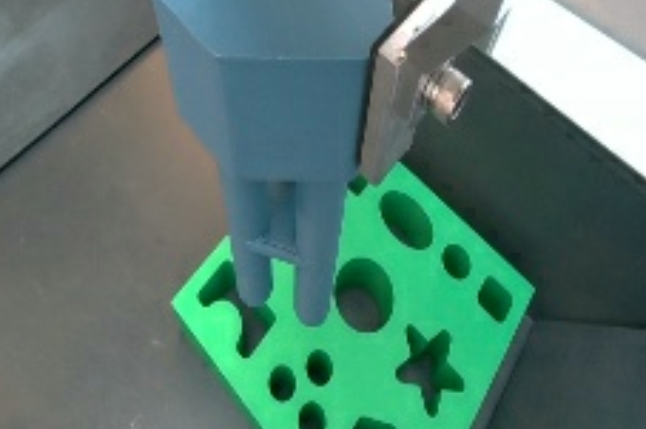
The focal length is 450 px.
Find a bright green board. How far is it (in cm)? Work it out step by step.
Location: (448, 311)
Edges: (261, 426), (495, 256)
Span in the image = sqrt((495 - 261)**2 + (426 - 256)**2) = 289 px
Real span ~ 24.1 cm
Depth = focal length * real span / span in the image = 450 * 24.1 / 289 = 37.5 cm
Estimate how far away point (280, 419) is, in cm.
34.5
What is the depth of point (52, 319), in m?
0.42
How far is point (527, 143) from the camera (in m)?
0.39
